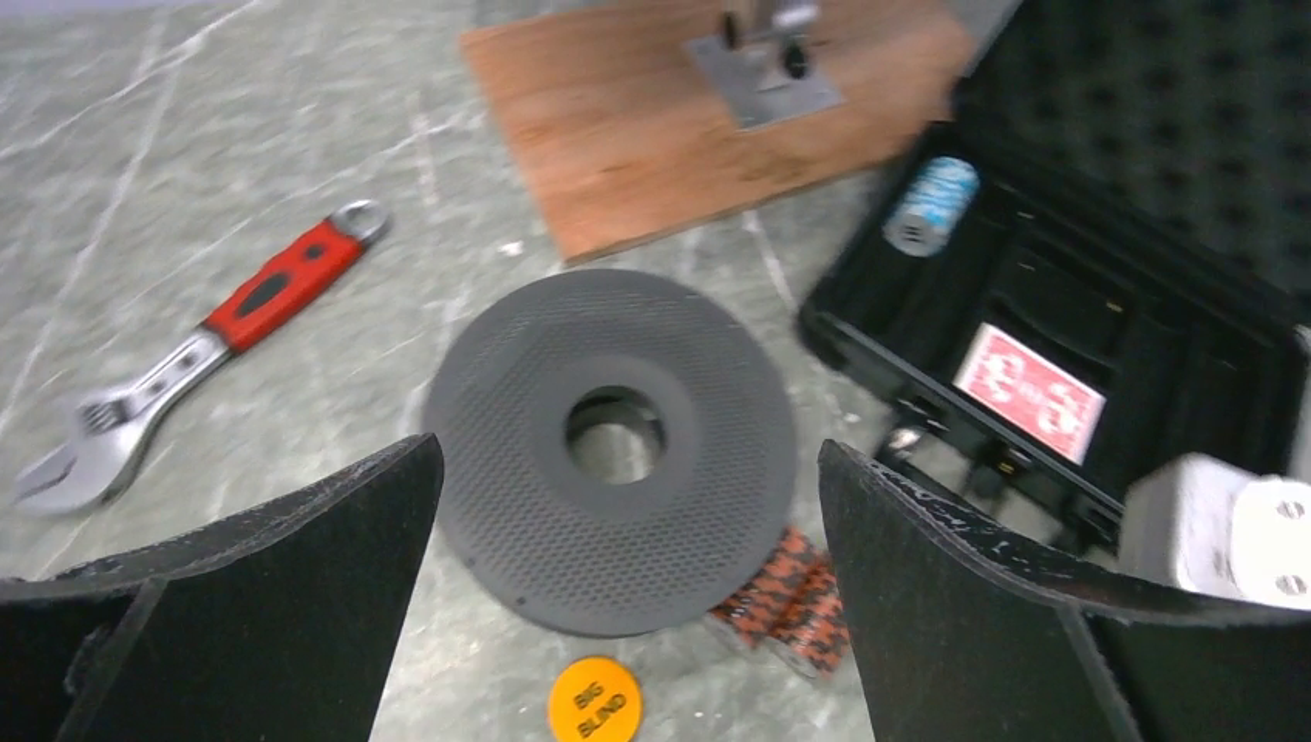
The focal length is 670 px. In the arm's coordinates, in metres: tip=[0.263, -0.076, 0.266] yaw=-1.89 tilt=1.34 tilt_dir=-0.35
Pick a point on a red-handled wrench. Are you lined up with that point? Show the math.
Red-handled wrench: pixel (84, 472)
Going straight down, the gripper lands at: (581, 582)
Gap right in the image ~ -0.269 m
Gap up in the image ~ 0.054 m
Image right, in the arm's axes = (cos(yaw), sin(yaw)) = (cos(-1.89), sin(-1.89)) = (-0.314, -0.949)
Image up, in the arm's axes = (-sin(yaw), cos(yaw)) = (0.949, -0.314)
Move = gap right * image right + gap up * image up = -0.269 * (-0.314, -0.949) + 0.054 * (0.949, -0.314) = (0.136, 0.238) m
New position = tip + move = (0.263, -0.076) + (0.136, 0.238) = (0.399, 0.162) m
Distance to move = sqrt(0.136**2 + 0.238**2) = 0.274 m
Lined up (within 0.02 m)? 0.274 >= 0.02, so no
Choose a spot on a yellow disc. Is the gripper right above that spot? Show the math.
Yellow disc: pixel (594, 704)
Going straight down, the gripper lands at: (581, 582)
Gap right in the image ~ 0.013 m
Gap up in the image ~ -0.053 m
Image right, in the arm's axes = (cos(yaw), sin(yaw)) = (cos(-1.89), sin(-1.89)) = (-0.314, -0.949)
Image up, in the arm's axes = (-sin(yaw), cos(yaw)) = (0.949, -0.314)
Move = gap right * image right + gap up * image up = 0.013 * (-0.314, -0.949) + (-0.053) * (0.949, -0.314) = (-0.054, 0.004) m
New position = tip + move = (0.263, -0.076) + (-0.054, 0.004) = (0.209, -0.072) m
Distance to move = sqrt((-0.054)**2 + 0.004**2) = 0.054 m
Lined up (within 0.02 m)? 0.054 >= 0.02, so no
